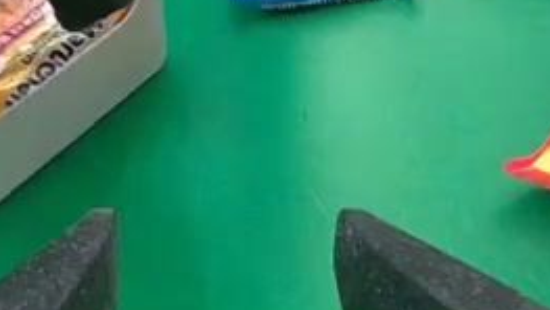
The spot at pixel column 404, row 214 sits 0.355 metres from the camera.
As the crow flies, the spot at pixel column 404, row 214 to the spot at pixel column 362, row 151 is 0.046 metres.
Looking through the camera, the spot at pixel column 335, row 153 is about 0.385 metres away.
The spot at pixel column 379, row 101 and the spot at pixel column 82, row 74 are 0.174 metres apart.
The range from the camera to the spot at pixel column 379, row 101 is 0.411 metres.
In this image, the depth of the spot at pixel column 82, row 74 is roughly 0.378 metres.
